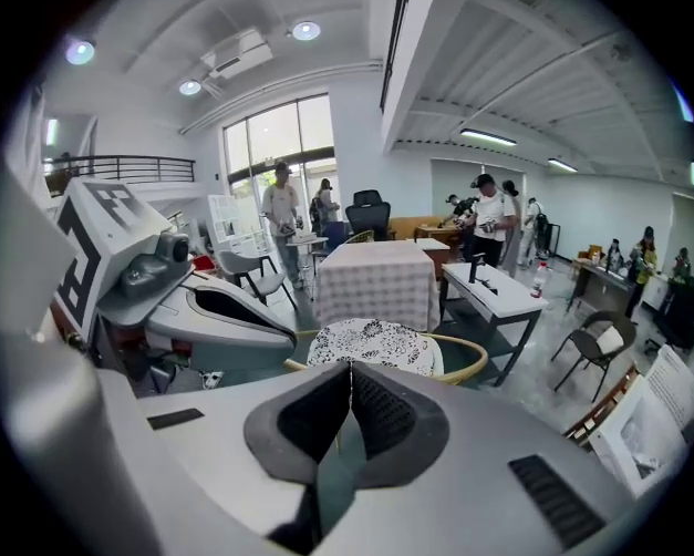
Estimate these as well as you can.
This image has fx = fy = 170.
**I want to know how far the cushion @ (376, 341) is from the camera.
[1] 1.1 ft [2] 0.6 ft [3] 2.0 ft**
[3] 2.0 ft

**I want to know how far pixel (411, 143) is from the camera.
[1] 21.8 ft [2] 10.9 ft**
[2] 10.9 ft

**I want to know how far pixel (389, 136) is from the camera.
[1] 5.5 ft [2] 8.7 ft**
[2] 8.7 ft

**I want to know how far pixel (461, 168) is from the camera.
[1] 5.6 ft [2] 44.5 ft [3] 22.3 ft [4] 11.2 ft**
[4] 11.2 ft

**I want to know how far pixel (439, 183) is from the camera.
[1] 11.9 ft [2] 8.2 ft [3] 5.6 ft**
[1] 11.9 ft

**I want to know how far pixel (213, 263) is from the camera.
[1] 4.2 ft [2] 2.0 ft [3] 2.9 ft**
[1] 4.2 ft

**Of pixel (412, 234) and pixel (348, 247), is the latter farther from the camera?
[1] Yes [2] No**
[2] No

**how far is it pixel (348, 247) to pixel (439, 183)
[1] 13.1 ft [2] 24.0 ft [3] 3.9 ft [4] 7.2 ft**
[1] 13.1 ft

